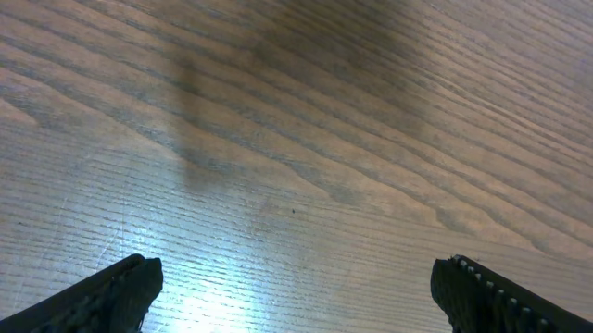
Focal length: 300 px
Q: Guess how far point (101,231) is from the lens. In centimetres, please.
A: 16 centimetres.
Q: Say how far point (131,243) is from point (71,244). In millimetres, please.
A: 29 millimetres.
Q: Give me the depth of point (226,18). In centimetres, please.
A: 16 centimetres.
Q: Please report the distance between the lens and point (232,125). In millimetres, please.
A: 171 millimetres.
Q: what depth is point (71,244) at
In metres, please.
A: 0.16 metres.
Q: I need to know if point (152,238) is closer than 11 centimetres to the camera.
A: No.
